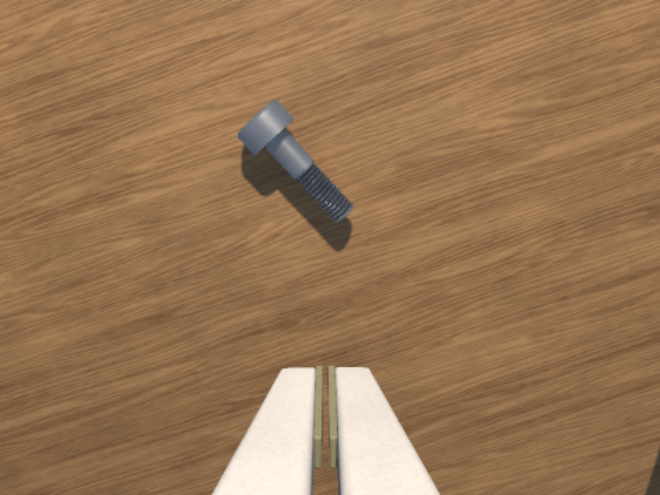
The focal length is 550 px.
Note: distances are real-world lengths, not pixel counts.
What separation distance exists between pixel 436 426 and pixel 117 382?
270mm

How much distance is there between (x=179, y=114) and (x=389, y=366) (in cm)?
25.8

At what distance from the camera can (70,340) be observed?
1.466ft

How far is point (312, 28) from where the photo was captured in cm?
38.9

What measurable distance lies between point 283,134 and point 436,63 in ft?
0.40

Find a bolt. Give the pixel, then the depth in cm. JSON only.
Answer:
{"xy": [293, 157], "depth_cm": 38.4}

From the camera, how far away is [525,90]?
0.40 meters

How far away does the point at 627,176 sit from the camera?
1.375 feet

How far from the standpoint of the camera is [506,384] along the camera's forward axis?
0.46 m

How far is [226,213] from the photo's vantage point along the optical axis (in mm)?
422

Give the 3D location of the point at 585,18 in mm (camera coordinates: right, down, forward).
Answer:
(182, -164, 389)

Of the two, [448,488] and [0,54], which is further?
[448,488]

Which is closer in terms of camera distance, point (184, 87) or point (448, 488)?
point (184, 87)

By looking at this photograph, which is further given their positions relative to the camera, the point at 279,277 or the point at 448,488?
the point at 448,488

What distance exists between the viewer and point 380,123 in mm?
406

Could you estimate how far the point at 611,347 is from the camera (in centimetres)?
45.6

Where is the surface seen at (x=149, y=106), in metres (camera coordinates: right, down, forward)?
(-0.130, -0.102, 0.401)

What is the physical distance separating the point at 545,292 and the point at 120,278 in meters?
0.34
